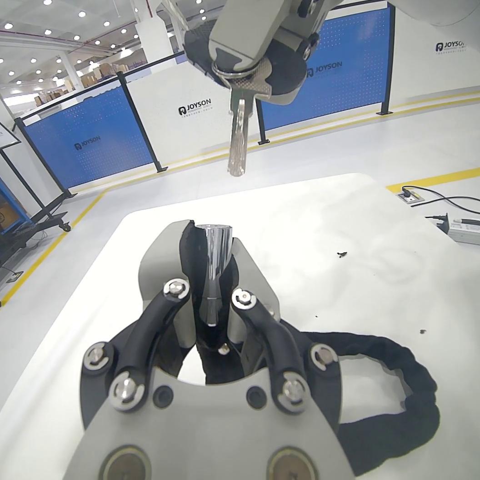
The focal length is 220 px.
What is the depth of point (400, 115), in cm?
224.6
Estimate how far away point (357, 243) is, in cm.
31.7
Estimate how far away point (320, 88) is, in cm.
228.8
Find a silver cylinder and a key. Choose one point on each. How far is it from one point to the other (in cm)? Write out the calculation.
Silver cylinder: pixel (218, 235), depth ≈ 10.3 cm
Key: pixel (244, 89), depth ≈ 9.1 cm
Gap in the image plane ≈ 6.3 cm
Depth gap = 10.3 − 9.1 = 1.2 cm
Distance = √(gap in the image plane² + depth gap²) = √(6.3² + 1.2²) = 6.4 cm
